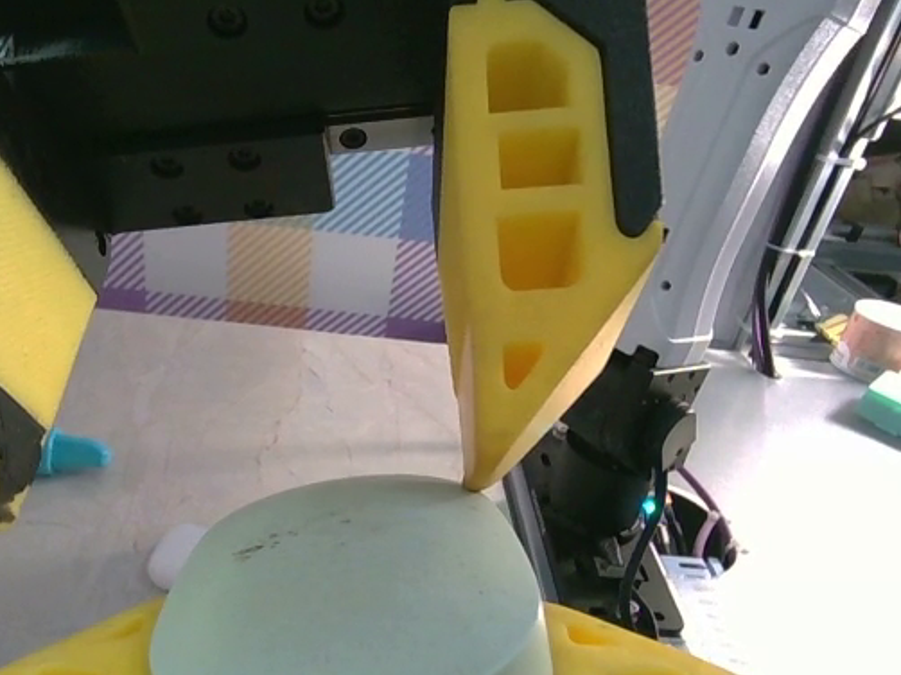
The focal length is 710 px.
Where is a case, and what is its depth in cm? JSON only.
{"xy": [340, 634], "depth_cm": 6.2}
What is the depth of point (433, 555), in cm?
7.2
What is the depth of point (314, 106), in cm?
13.4
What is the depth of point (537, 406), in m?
0.087
